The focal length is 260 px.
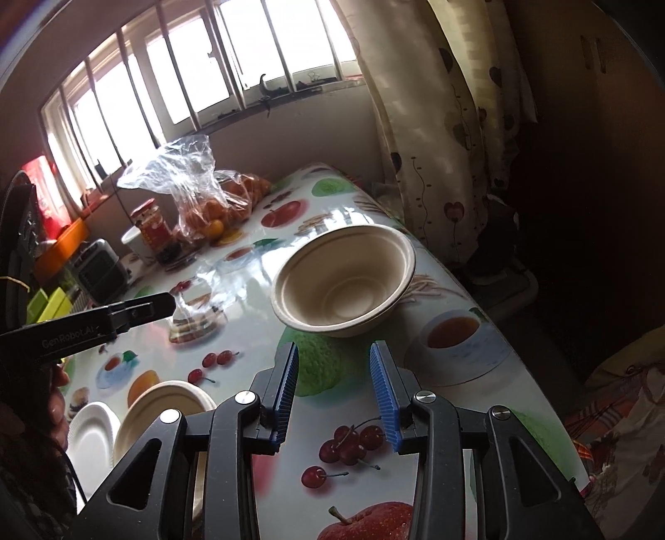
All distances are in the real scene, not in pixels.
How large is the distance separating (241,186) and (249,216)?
0.07 m

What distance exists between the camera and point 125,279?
452 mm

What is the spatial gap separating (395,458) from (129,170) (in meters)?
0.69

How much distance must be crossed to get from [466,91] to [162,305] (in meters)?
0.58

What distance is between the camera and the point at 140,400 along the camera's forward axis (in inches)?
6.57

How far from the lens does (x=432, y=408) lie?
0.07 m

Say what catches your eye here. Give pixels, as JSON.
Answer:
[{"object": "table", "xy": [453, 399]}]

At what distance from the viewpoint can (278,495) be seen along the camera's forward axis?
0.447 feet

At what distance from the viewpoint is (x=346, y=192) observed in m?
0.44

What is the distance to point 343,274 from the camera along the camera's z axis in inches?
10.68

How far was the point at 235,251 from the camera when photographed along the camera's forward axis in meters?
0.41

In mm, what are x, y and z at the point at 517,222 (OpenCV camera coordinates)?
(500, -163, 544)

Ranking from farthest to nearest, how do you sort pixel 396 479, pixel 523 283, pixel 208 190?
pixel 523 283
pixel 208 190
pixel 396 479

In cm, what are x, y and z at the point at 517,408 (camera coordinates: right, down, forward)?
(13.5, 9.2, 13.3)

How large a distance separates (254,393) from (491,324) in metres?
0.21

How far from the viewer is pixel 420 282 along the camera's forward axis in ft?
0.80

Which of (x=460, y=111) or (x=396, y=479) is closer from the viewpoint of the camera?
(x=396, y=479)

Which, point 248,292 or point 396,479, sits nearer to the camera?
point 396,479
